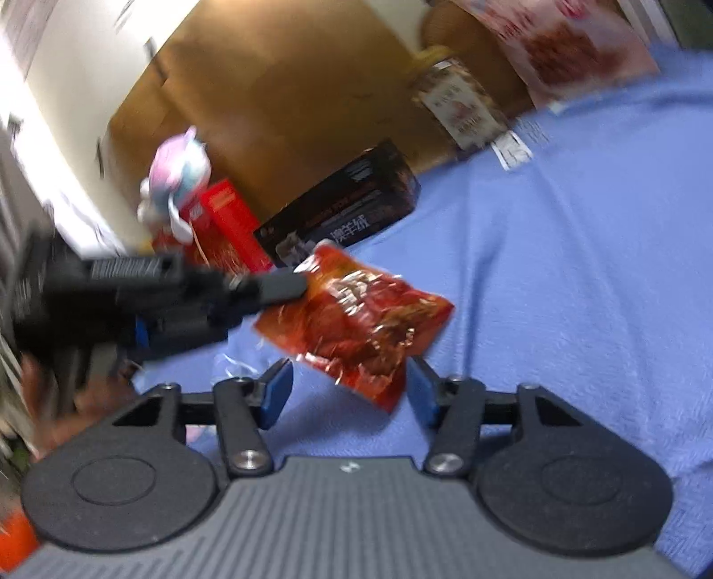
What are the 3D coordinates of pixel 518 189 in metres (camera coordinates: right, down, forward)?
(0.129, -0.072, 0.219)

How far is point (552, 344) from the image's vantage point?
115mm

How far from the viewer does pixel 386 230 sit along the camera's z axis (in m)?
0.333

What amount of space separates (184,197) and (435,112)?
1.464 ft

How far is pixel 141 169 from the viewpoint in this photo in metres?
0.660

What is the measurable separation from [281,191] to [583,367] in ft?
1.997

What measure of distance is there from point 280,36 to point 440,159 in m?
0.349

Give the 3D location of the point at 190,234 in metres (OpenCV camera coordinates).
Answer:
(-0.280, -0.090, 0.541)

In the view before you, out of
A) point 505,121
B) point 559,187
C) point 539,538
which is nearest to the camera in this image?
point 539,538

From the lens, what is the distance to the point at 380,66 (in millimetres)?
445

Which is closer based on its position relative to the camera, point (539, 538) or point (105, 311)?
point (539, 538)

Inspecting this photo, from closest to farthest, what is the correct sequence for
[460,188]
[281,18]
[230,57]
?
[460,188] → [281,18] → [230,57]

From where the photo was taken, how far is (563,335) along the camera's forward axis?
0.114m

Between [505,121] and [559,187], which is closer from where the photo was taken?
[559,187]

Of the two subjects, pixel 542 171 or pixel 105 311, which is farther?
pixel 542 171

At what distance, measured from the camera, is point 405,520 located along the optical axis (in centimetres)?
4.1

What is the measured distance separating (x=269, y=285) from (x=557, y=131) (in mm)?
303

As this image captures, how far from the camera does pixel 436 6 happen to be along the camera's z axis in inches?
14.44

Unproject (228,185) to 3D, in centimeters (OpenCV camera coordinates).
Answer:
(-23.3, -19.4, 60.0)

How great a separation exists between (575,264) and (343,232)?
0.942 ft

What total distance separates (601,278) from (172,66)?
76.0 centimetres

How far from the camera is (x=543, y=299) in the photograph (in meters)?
0.134

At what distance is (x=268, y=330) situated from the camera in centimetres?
17.5
